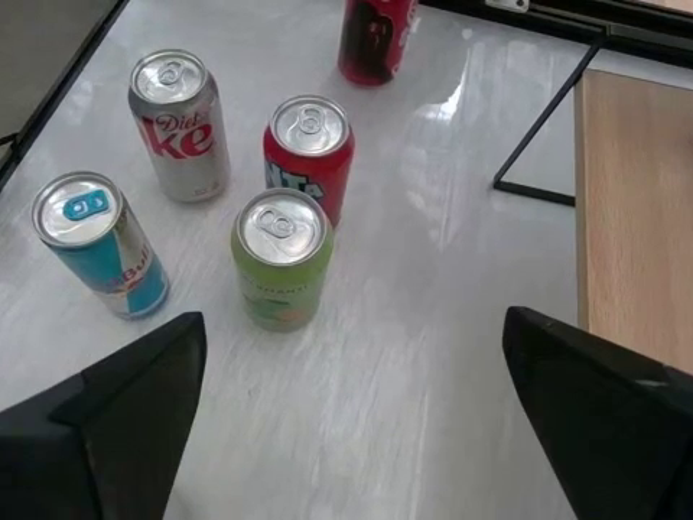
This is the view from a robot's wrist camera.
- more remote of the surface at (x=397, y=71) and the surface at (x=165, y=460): surface at (x=397, y=71)
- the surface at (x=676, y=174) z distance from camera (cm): 31.2
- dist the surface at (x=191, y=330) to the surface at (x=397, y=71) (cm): 49.7
